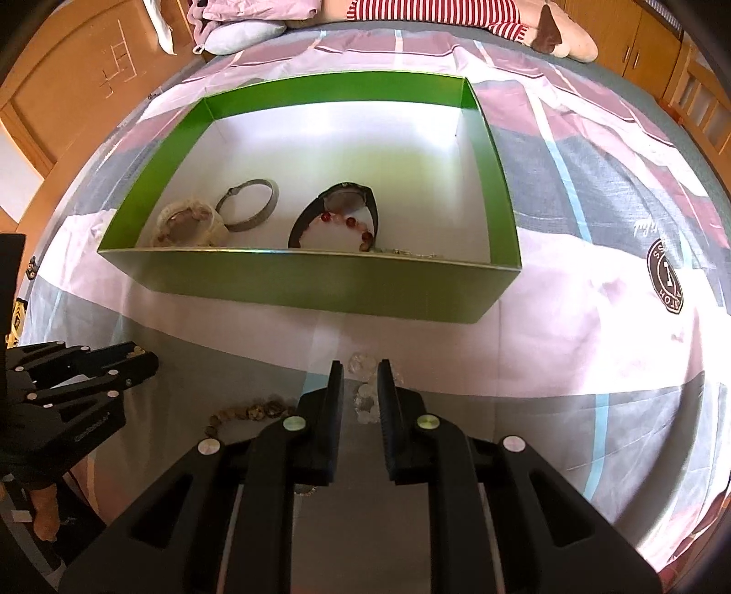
larger camera distance the spot at (348, 518) or the spot at (319, 398):
spot at (348, 518)
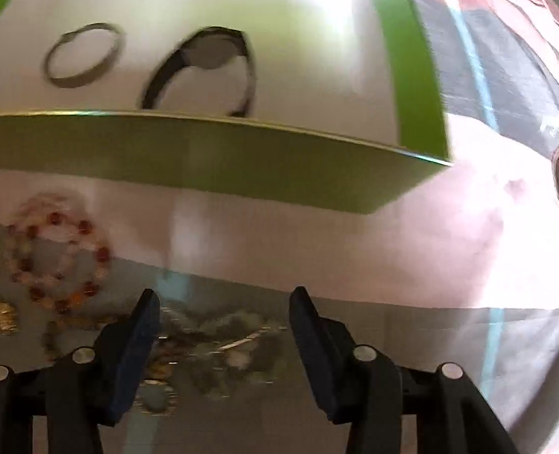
larger camera distance the spot at (234, 122) or the spot at (61, 260):
spot at (61, 260)
